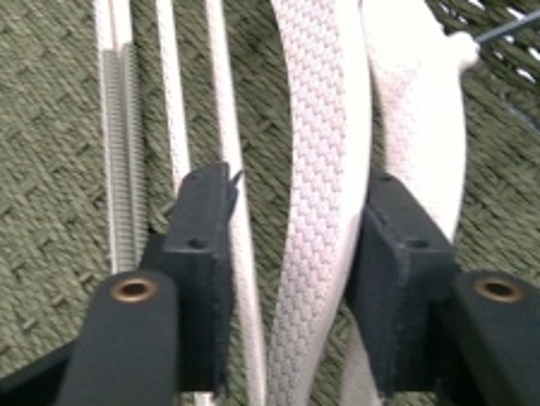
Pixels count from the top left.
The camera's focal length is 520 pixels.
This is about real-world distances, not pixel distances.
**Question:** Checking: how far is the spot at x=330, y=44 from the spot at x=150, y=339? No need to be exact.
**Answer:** It's about 5 cm.

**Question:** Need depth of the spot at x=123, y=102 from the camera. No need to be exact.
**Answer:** 21 cm.

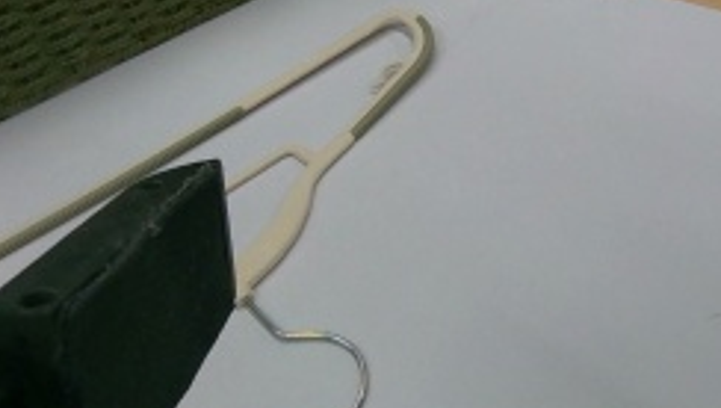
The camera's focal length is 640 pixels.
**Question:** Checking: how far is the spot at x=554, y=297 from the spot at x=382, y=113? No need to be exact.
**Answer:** It's about 16 cm.

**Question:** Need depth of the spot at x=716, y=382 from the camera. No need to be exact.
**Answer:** 22 cm.

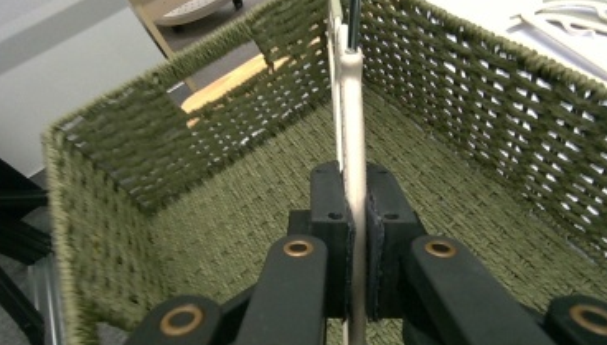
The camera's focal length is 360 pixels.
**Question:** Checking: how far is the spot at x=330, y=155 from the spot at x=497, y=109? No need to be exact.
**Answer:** It's about 14 cm.

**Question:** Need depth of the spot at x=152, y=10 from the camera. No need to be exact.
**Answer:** 126 cm.

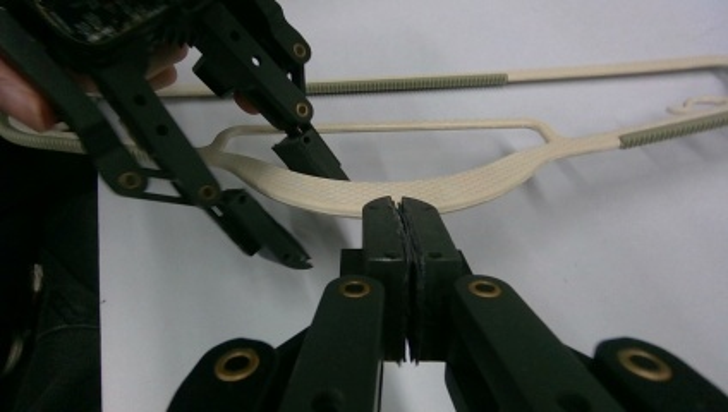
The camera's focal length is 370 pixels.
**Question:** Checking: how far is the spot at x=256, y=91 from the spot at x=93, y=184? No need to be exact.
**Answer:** It's about 16 cm.

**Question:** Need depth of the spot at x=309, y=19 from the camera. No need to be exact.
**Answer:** 26 cm.

